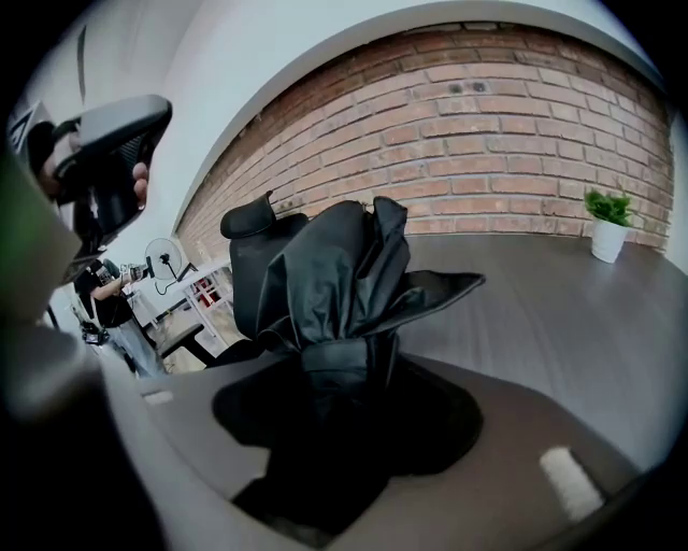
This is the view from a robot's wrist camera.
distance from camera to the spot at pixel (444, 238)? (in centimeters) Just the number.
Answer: 44.8
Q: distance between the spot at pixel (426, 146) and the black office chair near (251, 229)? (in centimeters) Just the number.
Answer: 71.3
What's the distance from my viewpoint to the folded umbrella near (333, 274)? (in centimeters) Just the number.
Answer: 8.6
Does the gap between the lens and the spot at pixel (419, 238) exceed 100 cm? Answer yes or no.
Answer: no
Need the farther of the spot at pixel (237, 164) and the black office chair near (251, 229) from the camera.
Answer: spot at pixel (237, 164)
